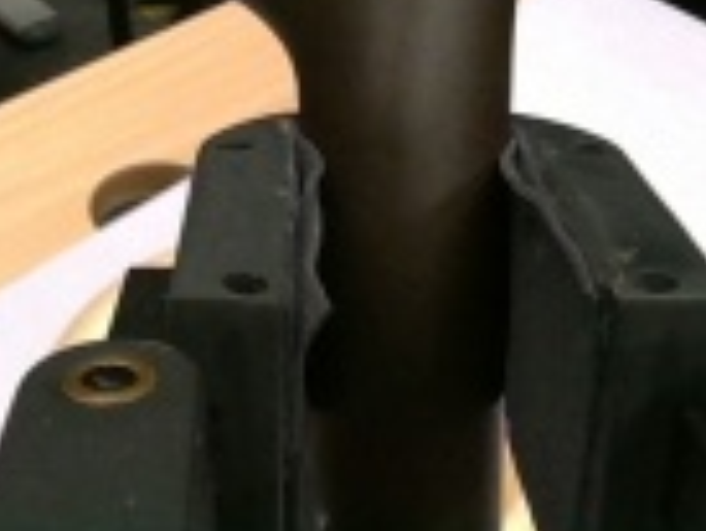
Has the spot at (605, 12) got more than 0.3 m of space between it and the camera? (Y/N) Y.
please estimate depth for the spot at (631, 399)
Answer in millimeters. 80 mm.
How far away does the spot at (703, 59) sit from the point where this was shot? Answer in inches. 18.9 in.
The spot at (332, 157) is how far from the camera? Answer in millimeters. 98 mm.
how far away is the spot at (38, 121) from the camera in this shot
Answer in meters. 0.429 m.
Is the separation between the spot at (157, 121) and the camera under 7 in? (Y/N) N.
